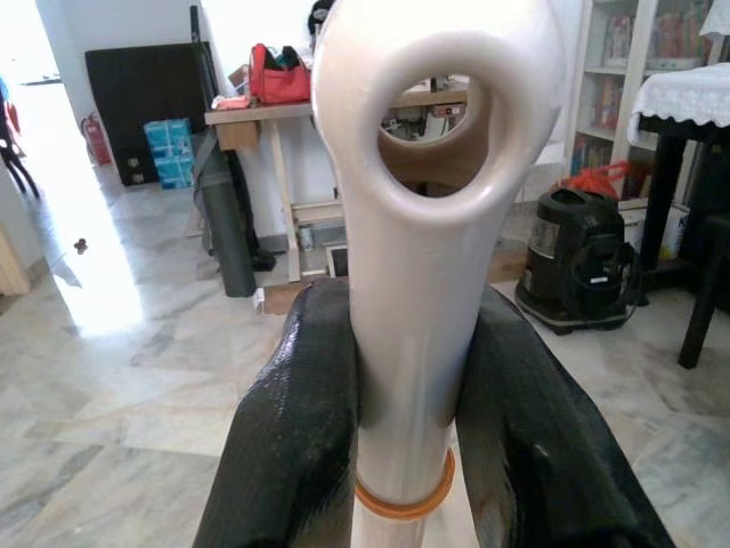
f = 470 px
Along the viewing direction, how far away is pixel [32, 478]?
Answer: about 107.3cm
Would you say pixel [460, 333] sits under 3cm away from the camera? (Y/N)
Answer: N
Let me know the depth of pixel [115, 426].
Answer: about 120.5cm
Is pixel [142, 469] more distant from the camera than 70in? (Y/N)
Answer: N
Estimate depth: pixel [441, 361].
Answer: about 7.3cm
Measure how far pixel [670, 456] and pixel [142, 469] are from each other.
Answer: about 120.0cm
